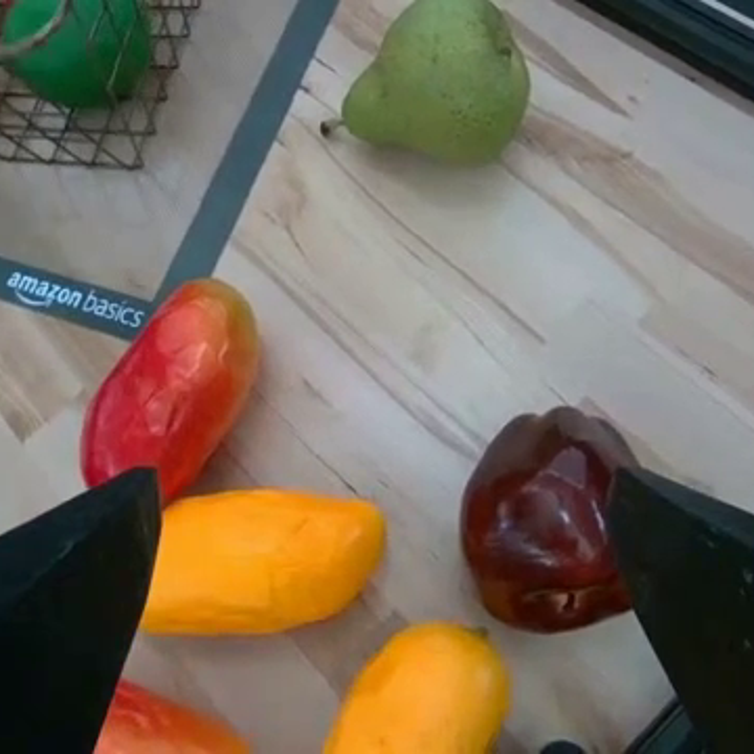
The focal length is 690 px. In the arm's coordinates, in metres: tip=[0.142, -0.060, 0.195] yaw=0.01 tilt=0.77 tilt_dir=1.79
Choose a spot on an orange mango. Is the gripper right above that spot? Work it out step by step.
Orange mango: pixel (254, 560)
Spot straight below the gripper: (443, 604)
Gap right in the picture: about -0.070 m
Gap up in the picture: about 0.014 m
Picture right, in the arm's axes = (cos(yaw), sin(yaw)) = (cos(0.01), sin(0.01)) = (1.000, 0.010)
Picture up, in the arm's axes = (-sin(yaw), cos(yaw)) = (-0.010, 1.000)
Move = gap right * picture right + gap up * picture up = -0.070 * (1.000, 0.010) + 0.014 * (-0.010, 1.000) = (-0.070, 0.013) m
Goal = tip + move = (0.142, -0.060) + (-0.070, 0.013) = (0.072, -0.047) m
Length of the move = sqrt((-0.070)^2 + 0.013^2) = 0.071 m
Lined up (within 0.02 m)? 0.071 >= 0.02, so no
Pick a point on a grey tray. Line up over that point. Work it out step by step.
Grey tray: pixel (254, 147)
Spot straight below the gripper: (443, 604)
Gap right in the picture: about -0.091 m
Gap up in the picture: about 0.256 m
Picture right, in the arm's axes = (cos(yaw), sin(yaw)) = (cos(0.01), sin(0.01)) = (1.000, 0.010)
Picture up, in the arm's axes = (-sin(yaw), cos(yaw)) = (-0.010, 1.000)
Move = gap right * picture right + gap up * picture up = -0.091 * (1.000, 0.010) + 0.256 * (-0.010, 1.000) = (-0.094, 0.255) m
Goal = tip + move = (0.142, -0.060) + (-0.094, 0.255) = (0.048, 0.195) m
Length of the move = sqrt((-0.094)^2 + 0.255^2) = 0.272 m
Already lined up (within 0.02 m)? 0.272 >= 0.02, so no
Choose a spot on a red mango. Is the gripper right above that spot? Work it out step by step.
Red mango: pixel (170, 386)
Spot straight below the gripper: (443, 604)
Gap right in the picture: about -0.107 m
Gap up in the picture: about 0.087 m
Picture right, in the arm's axes = (cos(yaw), sin(yaw)) = (cos(0.01), sin(0.01)) = (1.000, 0.010)
Picture up, in the arm's axes = (-sin(yaw), cos(yaw)) = (-0.010, 1.000)
Move = gap right * picture right + gap up * picture up = -0.107 * (1.000, 0.010) + 0.087 * (-0.010, 1.000) = (-0.108, 0.086) m
Goal = tip + move = (0.142, -0.060) + (-0.108, 0.086) = (0.034, 0.026) m
Length of the move = sqrt((-0.108)^2 + 0.086^2) = 0.138 m
Lined up (within 0.02 m)? 0.138 >= 0.02, so no
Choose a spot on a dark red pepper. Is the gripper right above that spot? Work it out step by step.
Dark red pepper: pixel (547, 524)
Spot straight below the gripper: (443, 604)
Gap right in the picture: about 0.040 m
Gap up in the picture: about 0.021 m
Picture right, in the arm's axes = (cos(yaw), sin(yaw)) = (cos(0.01), sin(0.01)) = (1.000, 0.010)
Picture up, in the arm's axes = (-sin(yaw), cos(yaw)) = (-0.010, 1.000)
Move = gap right * picture right + gap up * picture up = 0.040 * (1.000, 0.010) + 0.021 * (-0.010, 1.000) = (0.040, 0.021) m
Goal = tip + move = (0.142, -0.060) + (0.040, 0.021) = (0.182, -0.039) m
Length of the move = sqrt(0.040^2 + 0.021^2) = 0.045 m
Lined up (within 0.02 m)? 0.045 >= 0.02, so no
